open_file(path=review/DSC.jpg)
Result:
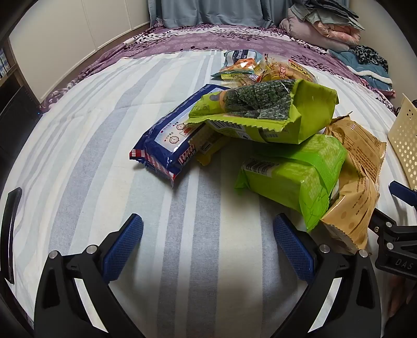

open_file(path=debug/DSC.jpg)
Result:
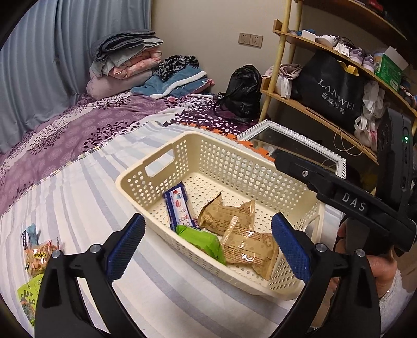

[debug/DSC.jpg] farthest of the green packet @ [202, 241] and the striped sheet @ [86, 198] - The striped sheet.
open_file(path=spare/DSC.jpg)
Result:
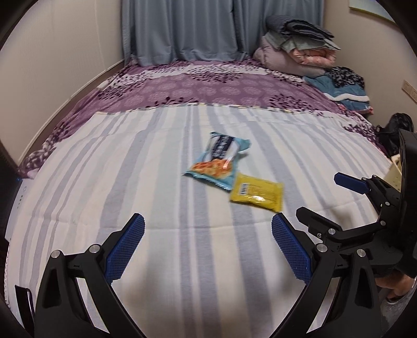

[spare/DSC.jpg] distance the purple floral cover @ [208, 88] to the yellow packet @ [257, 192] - 633 mm.
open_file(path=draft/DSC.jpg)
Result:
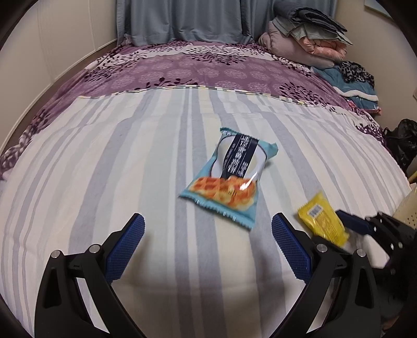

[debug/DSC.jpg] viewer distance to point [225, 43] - 864 mm.
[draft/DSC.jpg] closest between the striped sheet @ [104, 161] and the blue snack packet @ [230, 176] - The blue snack packet.
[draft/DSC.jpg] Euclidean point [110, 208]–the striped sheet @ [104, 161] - 81 mm.
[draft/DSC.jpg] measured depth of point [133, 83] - 474 mm.
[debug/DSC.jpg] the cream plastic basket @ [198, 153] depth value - 343 mm.
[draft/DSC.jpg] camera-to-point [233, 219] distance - 143 mm.
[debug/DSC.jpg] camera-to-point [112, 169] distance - 392 mm.
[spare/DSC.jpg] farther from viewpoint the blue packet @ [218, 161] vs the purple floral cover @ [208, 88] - The purple floral cover.
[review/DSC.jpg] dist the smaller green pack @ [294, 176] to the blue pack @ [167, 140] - 91 mm.
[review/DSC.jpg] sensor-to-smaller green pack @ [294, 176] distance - 77 mm.
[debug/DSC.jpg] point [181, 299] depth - 178 mm.
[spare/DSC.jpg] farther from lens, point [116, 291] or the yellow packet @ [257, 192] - The yellow packet @ [257, 192].
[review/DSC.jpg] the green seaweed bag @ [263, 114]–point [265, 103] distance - 6 mm.
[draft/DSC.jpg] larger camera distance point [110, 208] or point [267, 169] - Point [267, 169].
